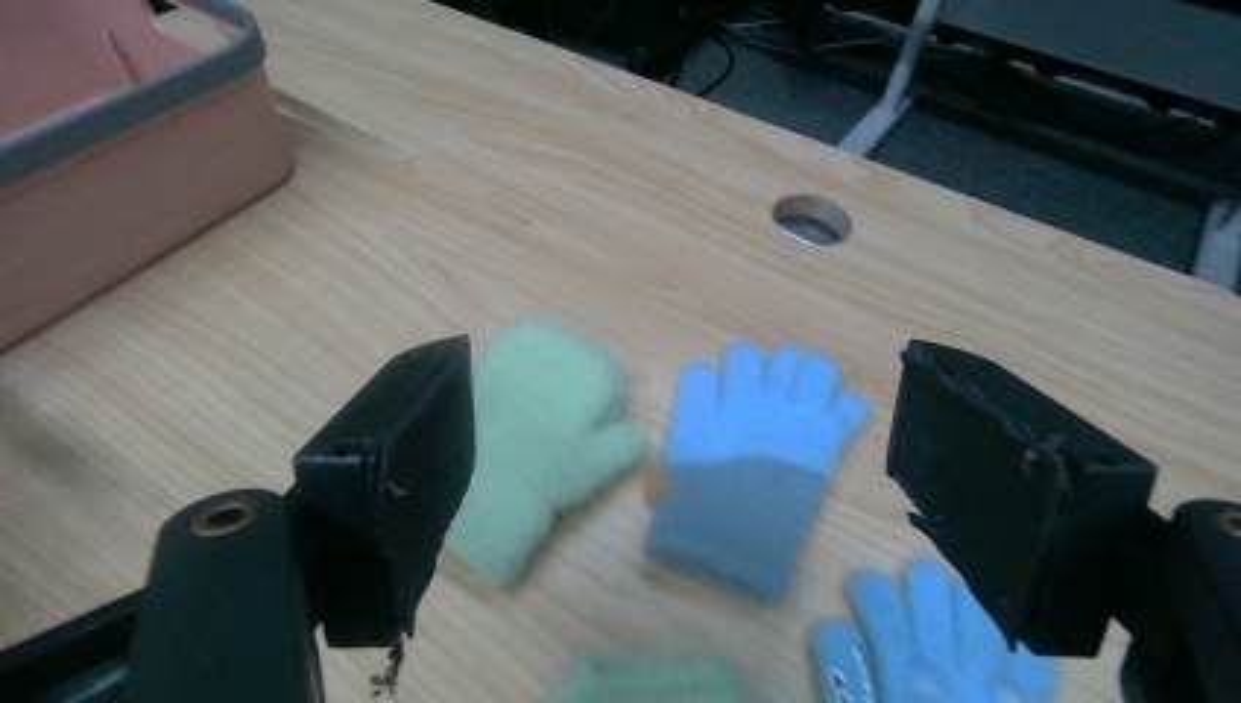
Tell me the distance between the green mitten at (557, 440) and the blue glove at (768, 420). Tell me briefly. Around 0.096 m, point to point.
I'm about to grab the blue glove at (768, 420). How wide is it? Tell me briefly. Somewhere near 0.069 m.
